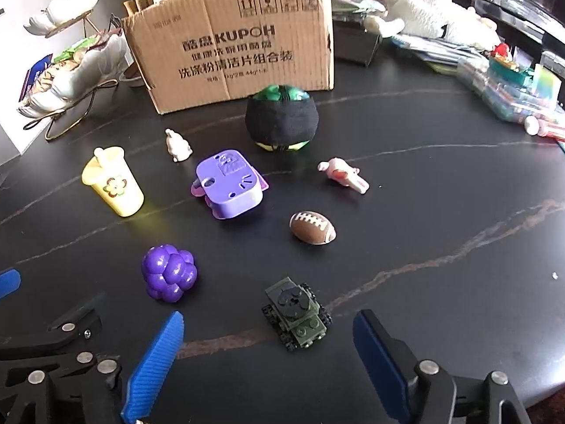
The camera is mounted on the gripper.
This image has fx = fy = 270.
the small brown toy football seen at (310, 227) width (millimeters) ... 29
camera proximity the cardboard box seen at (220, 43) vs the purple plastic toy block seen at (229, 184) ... purple plastic toy block
